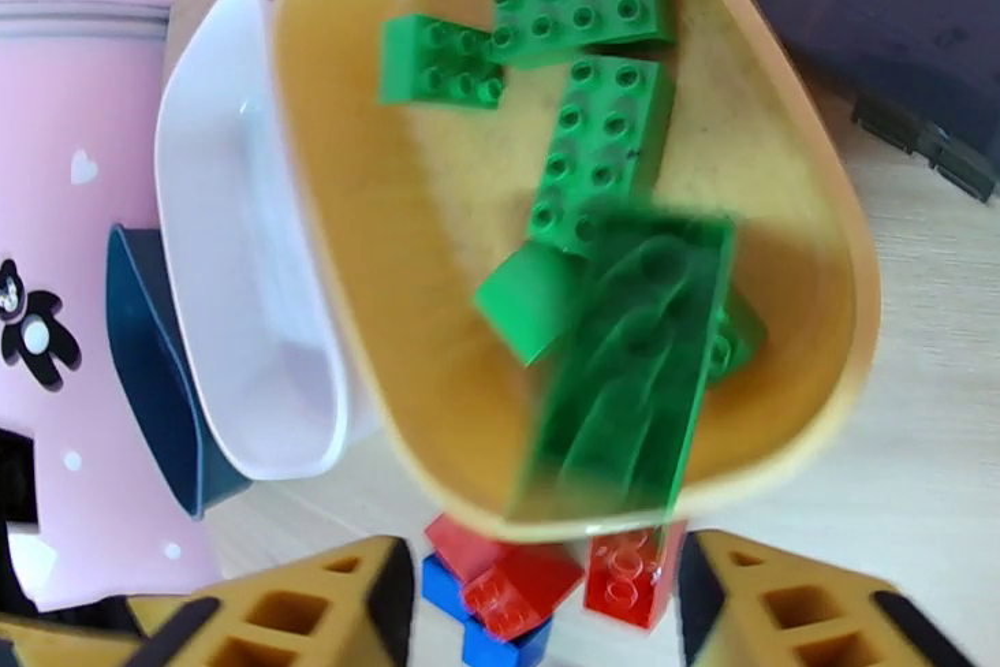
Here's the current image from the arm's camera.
Would moving the gripper left take it away from the yellow tray located at (853,300)? Format: JSON
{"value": true}
Retreating from the yellow tray located at (853,300): gripper down or up in the image? Format: JSON
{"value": "down"}
would the gripper's fingertips end up beyond the yellow tray located at (853,300) after going 2 centimetres forward? Format: JSON
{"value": false}
